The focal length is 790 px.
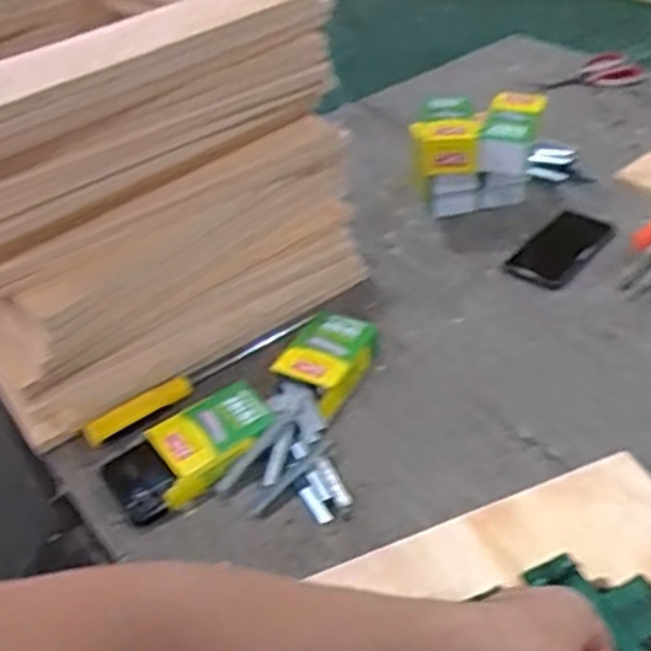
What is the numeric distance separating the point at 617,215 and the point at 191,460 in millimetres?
671

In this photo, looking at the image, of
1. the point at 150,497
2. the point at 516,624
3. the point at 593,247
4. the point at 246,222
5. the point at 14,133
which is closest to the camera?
the point at 516,624

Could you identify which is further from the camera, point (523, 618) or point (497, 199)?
point (497, 199)

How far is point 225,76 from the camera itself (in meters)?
0.794

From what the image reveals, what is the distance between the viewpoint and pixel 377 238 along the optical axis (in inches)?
41.61

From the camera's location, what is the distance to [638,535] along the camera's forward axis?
0.653m

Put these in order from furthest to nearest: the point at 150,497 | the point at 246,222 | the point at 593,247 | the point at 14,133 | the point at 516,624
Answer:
the point at 593,247 > the point at 246,222 > the point at 150,497 > the point at 14,133 > the point at 516,624

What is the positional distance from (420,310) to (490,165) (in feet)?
0.716

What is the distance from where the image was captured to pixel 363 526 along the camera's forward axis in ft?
2.325

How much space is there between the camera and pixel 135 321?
0.811 metres

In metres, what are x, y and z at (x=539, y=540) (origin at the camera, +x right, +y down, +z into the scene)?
(0.180, 0.180, 0.660)

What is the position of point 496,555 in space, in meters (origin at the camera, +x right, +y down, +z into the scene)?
(0.142, 0.190, 0.653)

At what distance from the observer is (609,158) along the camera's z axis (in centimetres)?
114.3

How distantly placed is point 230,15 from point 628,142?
69.4 centimetres

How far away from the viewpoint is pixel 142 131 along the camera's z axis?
769 mm

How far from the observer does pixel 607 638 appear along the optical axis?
0.566m

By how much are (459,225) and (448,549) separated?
527 mm

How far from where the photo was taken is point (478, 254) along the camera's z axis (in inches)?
39.88

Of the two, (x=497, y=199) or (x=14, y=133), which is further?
(x=497, y=199)

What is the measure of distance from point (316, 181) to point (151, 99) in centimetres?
24.5

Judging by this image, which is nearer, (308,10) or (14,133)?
(14,133)

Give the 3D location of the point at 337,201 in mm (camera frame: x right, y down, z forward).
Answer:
(16, -154, 967)

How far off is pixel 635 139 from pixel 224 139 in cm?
68.8
